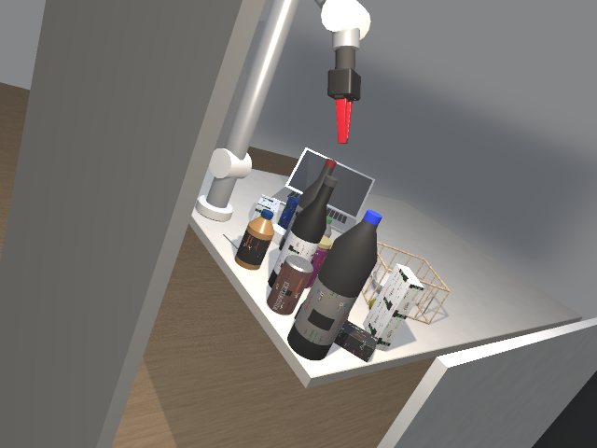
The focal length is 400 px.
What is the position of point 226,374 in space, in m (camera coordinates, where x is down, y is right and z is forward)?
(0.670, -0.322, 1.800)

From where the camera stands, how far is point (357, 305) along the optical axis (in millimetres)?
1081

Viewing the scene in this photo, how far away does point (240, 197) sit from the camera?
147.2cm

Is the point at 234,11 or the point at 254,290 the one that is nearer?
the point at 234,11

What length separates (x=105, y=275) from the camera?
543 millimetres

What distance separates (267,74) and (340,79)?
24.0 cm

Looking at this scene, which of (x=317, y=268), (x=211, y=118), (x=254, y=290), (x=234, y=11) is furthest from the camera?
(x=317, y=268)

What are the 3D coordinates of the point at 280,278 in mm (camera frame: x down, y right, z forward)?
(118, -39, 876)

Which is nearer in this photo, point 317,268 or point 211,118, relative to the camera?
point 211,118

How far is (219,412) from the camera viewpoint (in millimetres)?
1608

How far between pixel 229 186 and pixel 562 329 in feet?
2.971

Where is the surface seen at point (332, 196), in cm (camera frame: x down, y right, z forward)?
(-12.3, 15.2, 180.2)

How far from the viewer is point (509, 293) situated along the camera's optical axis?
5.764 feet

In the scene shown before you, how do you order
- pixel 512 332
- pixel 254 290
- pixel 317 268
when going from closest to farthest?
pixel 254 290
pixel 317 268
pixel 512 332

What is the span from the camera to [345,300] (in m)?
0.747

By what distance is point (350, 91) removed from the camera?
932mm

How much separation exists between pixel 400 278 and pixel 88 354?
0.626m

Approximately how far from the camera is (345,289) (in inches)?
29.02

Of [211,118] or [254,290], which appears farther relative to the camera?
[254,290]

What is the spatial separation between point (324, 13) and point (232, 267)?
0.636 metres

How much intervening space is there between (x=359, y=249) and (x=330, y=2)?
59.2cm

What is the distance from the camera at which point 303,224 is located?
3.008 ft

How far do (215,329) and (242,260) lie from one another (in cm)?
115.5
